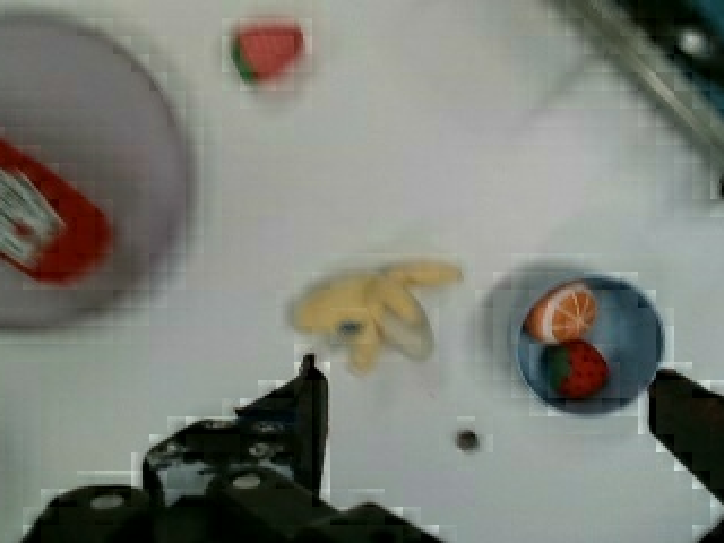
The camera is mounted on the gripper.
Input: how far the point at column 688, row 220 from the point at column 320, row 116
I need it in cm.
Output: Close to 30.0 cm.
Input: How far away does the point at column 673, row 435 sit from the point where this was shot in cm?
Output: The depth is 15.7 cm.
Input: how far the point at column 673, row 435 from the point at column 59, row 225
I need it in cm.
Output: Around 42.1 cm, point to point.
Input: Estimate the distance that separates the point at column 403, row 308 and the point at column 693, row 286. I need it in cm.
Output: Approximately 22.7 cm.
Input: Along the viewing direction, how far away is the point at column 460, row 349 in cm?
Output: It's 54.7 cm away.
